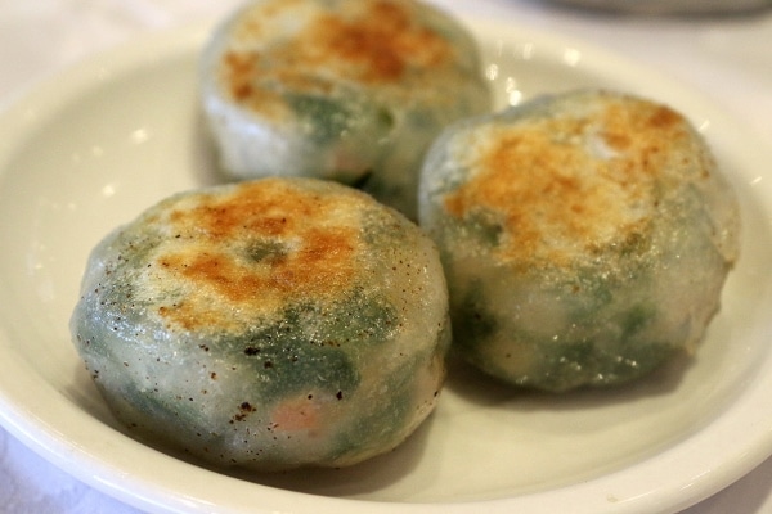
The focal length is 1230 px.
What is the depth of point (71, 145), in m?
0.243
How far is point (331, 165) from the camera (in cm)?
23.0
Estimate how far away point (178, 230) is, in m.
0.189
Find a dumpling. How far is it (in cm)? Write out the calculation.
Pixel: (266, 325)
Edges: (73, 318), (447, 330)
Size in the image = √((447 - 73)² + (330 - 318)²) = 374 px
Physical size ≈ 5.4 cm
Depth = focal length × physical size / size in the image = 1230 × 5.4 / 374 = 17.8 cm
